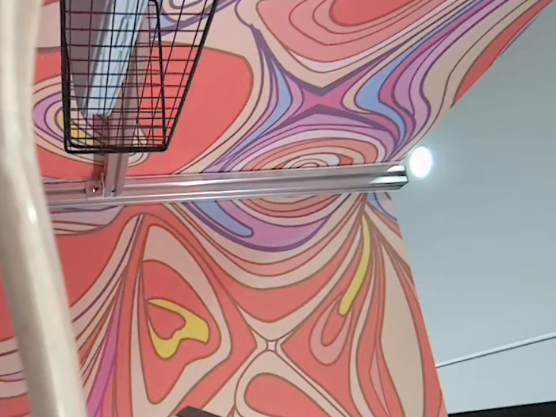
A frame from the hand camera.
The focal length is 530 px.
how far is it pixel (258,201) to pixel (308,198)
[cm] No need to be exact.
Roughly 8 cm.
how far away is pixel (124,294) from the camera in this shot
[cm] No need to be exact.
Roughly 81 cm.
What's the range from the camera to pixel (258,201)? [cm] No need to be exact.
Around 93 cm.
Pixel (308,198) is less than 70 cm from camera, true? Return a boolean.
false
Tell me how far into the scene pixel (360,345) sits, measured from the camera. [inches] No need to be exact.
Looks like 35 in.
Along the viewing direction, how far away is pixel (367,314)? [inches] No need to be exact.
Maybe 36 in.
